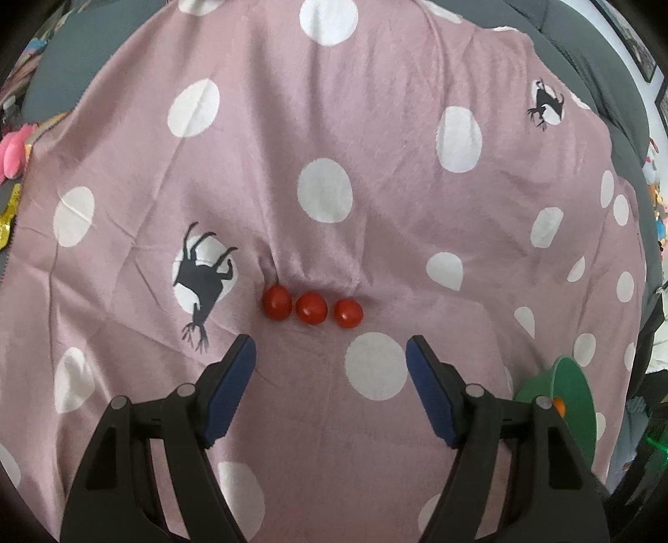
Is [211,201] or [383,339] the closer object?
[211,201]

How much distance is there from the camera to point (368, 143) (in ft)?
0.79

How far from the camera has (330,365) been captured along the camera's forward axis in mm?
218

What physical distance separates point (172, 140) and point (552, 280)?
2.000 feet

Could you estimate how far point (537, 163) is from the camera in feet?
0.72

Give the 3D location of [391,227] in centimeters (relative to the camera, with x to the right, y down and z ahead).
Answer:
(6.9, -5.4, 30.0)

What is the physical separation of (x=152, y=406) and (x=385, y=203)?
0.28 meters

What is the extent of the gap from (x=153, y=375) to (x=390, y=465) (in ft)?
0.69

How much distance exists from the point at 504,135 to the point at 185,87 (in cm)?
35.5

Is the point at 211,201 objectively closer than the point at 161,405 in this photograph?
No

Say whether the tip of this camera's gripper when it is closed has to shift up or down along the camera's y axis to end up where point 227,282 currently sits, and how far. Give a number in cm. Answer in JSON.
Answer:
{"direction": "up", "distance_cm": 2.7}

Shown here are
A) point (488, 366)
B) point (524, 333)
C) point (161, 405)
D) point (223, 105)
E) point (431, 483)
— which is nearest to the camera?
point (161, 405)

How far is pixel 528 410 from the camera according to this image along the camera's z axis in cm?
6.1

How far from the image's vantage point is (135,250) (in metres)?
0.19

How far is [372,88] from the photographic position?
0.20m

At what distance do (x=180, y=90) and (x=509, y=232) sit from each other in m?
0.44

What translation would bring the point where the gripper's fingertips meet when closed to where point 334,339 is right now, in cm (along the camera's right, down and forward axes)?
(0.0, 2.7, 10.4)

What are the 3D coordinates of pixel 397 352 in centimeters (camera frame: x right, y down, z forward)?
(6.4, 8.1, 24.8)

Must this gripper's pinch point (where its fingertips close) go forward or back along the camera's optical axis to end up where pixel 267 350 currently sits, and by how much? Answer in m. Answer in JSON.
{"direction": "forward", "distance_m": 0.075}

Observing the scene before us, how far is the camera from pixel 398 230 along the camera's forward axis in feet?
1.00

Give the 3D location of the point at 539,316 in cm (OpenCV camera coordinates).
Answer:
(37.9, 8.0, 35.7)

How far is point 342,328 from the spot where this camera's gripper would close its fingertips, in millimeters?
116

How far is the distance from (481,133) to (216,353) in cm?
32.3

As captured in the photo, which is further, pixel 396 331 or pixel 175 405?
pixel 396 331

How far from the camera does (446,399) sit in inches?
2.78

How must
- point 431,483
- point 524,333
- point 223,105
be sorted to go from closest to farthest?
point 431,483
point 223,105
point 524,333

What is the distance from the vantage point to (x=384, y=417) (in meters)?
0.20
